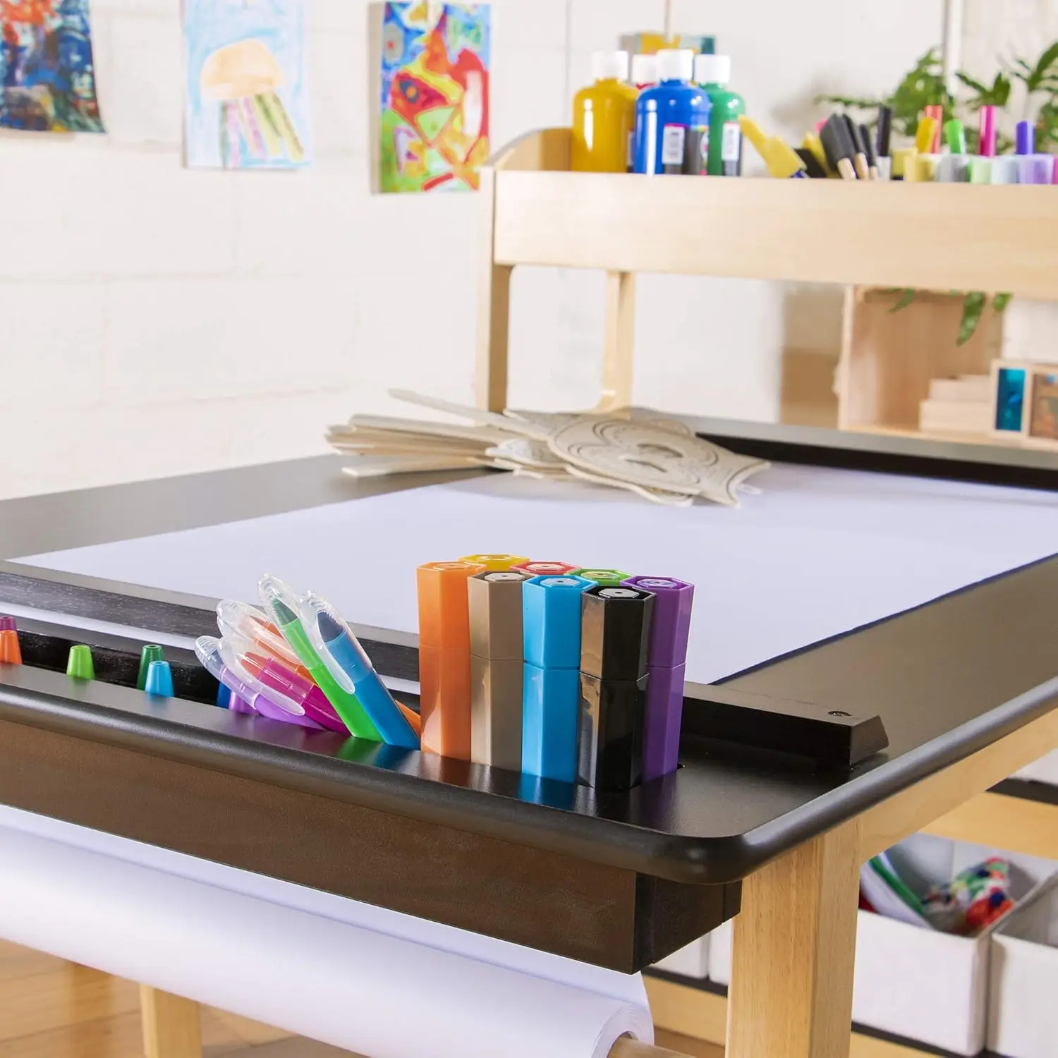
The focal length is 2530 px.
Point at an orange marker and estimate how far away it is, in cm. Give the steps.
Pixel: (446, 657)
Edge pixels: (446, 562), (446, 755)
Apparent span = 755 − 562 = 193 px
True span ≈ 9.2 cm
Distance = focal length × true span ÷ apparent span = 2530 × 9.2 ÷ 193 = 120.6 cm
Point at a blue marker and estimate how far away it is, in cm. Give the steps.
Pixel: (551, 675)
Edge pixels: (549, 776), (554, 578)
Apparent span = √((554 − 549)² + (776 − 578)²) = 198 px
True span ≈ 9.3 cm
Distance = focal length × true span ÷ apparent span = 2530 × 9.3 ÷ 198 = 118.8 cm
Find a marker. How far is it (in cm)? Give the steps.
Pixel: (613, 685)
Edge pixels: (609, 788), (617, 587)
Apparent span = √((617 − 609)² + (788 − 587)²) = 201 px
True span ≈ 9.3 cm
Distance = focal length × true span ÷ apparent span = 2530 × 9.3 ÷ 201 = 117.1 cm
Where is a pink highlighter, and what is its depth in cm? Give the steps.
Pixel: (279, 683)
Edge pixels: (221, 641), (348, 731)
Apparent span = √((348 − 221)² + (731 − 641)²) = 156 px
True span ≈ 7.8 cm
Distance = focal length × true span ÷ apparent span = 2530 × 7.8 ÷ 156 = 126.5 cm
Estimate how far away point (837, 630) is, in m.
1.483
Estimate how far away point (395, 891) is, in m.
1.224
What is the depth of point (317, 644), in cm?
120.4
